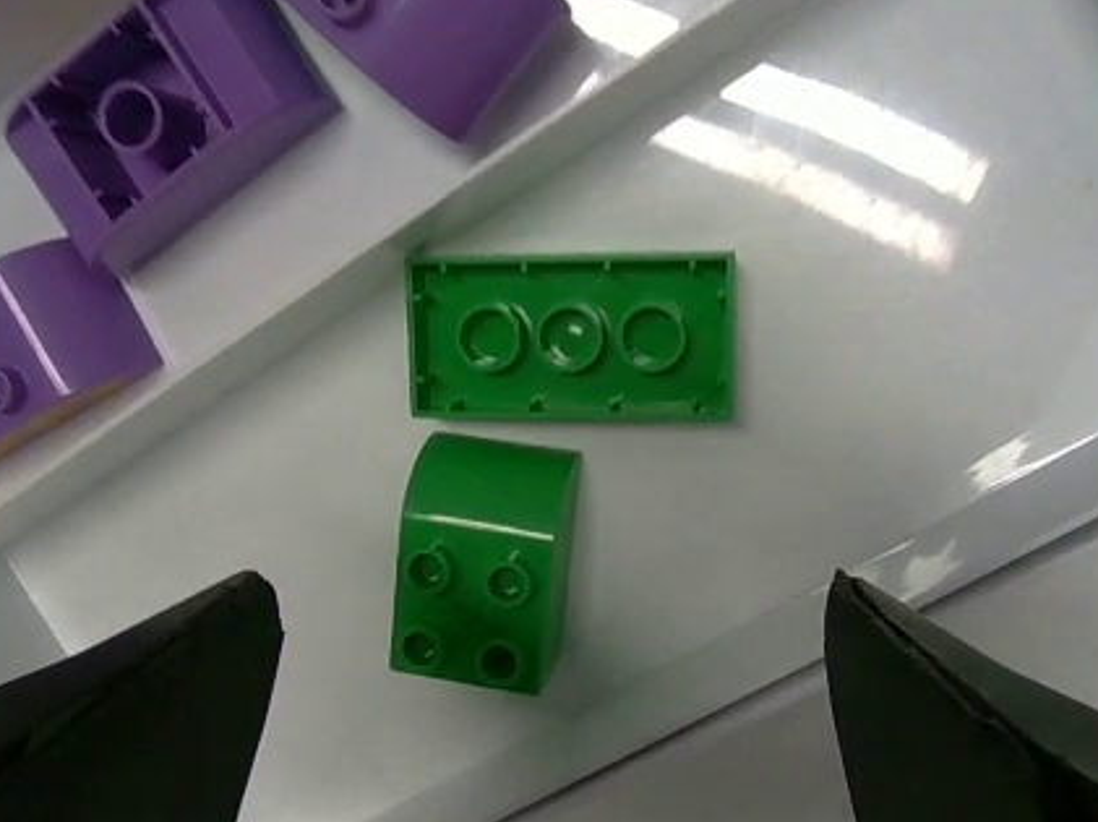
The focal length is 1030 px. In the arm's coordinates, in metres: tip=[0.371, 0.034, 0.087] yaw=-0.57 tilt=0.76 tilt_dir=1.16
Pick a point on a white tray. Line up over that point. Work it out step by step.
White tray: pixel (937, 79)
Going straight down, the gripper lands at: (612, 519)
Gap right in the picture ≈ 0.061 m
Gap up in the picture ≈ 0.086 m
Picture right, in the arm's axes = (cos(yaw), sin(yaw)) = (cos(-0.57), sin(-0.57)) = (0.842, -0.540)
Picture up, in the arm's axes = (-sin(yaw), cos(yaw)) = (0.540, 0.842)
Move = gap right × picture right + gap up × picture up = 0.061 × (0.842, -0.540) + 0.086 × (0.540, 0.842) = (0.098, 0.039) m
Target = tip + move = (0.371, 0.034) + (0.098, 0.039) = (0.469, 0.073) m
Length of the move = √(0.098² + 0.039²) = 0.105 m
Lined up to begin with (within 0.02 m)? 0.105 ≥ 0.02, so no
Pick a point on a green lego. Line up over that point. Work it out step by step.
Green lego: pixel (601, 337)
Going straight down, the gripper lands at: (612, 519)
Gap right in the picture ≈ 0.000 m
Gap up in the picture ≈ 0.038 m
Picture right, in the arm's axes = (cos(yaw), sin(yaw)) = (cos(-0.57), sin(-0.57)) = (0.842, -0.540)
Picture up, in the arm's axes = (-sin(yaw), cos(yaw)) = (0.540, 0.842)
Move = gap right × picture right + gap up × picture up = 0.000 × (0.842, -0.540) + 0.038 × (0.540, 0.842) = (0.021, 0.032) m
Target = tip + move = (0.371, 0.034) + (0.021, 0.032) = (0.392, 0.066) m
Length of the move = √(0.021² + 0.032²) = 0.038 m
Lined up to begin with (within 0.02 m)? 0.038 ≥ 0.02, so no
